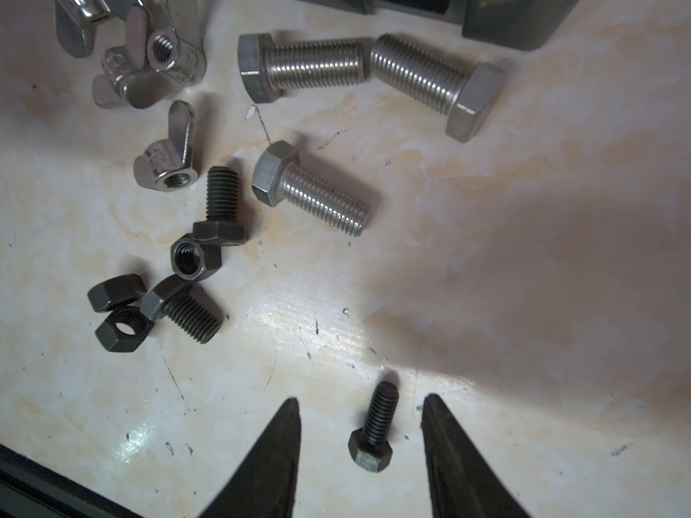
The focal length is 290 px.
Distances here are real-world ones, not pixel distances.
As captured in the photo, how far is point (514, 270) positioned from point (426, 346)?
0.05 m

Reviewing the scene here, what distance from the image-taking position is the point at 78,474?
20.7 cm

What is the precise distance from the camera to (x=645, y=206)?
4.14 inches

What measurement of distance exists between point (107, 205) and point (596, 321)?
254mm

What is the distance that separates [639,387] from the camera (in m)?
0.11

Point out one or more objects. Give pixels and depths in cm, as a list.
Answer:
- short black hex-head bolt [372, 431]: 13.4 cm

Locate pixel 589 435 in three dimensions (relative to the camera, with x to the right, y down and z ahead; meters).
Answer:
(0.104, 0.070, 0.119)

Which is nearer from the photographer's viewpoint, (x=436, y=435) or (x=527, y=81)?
(x=436, y=435)

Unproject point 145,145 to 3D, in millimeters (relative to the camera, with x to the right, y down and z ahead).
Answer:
(-108, -58, 165)

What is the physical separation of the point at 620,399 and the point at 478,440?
0.199 ft

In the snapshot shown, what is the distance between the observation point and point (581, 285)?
0.11 metres

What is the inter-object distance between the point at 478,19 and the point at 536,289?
0.10m

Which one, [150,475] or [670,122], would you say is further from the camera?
[150,475]

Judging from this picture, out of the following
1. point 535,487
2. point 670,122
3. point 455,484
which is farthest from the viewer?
point 535,487

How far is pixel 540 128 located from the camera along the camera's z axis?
112 millimetres

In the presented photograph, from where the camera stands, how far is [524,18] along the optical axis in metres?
0.09

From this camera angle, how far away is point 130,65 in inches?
5.70

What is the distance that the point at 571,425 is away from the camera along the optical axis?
12.0 centimetres
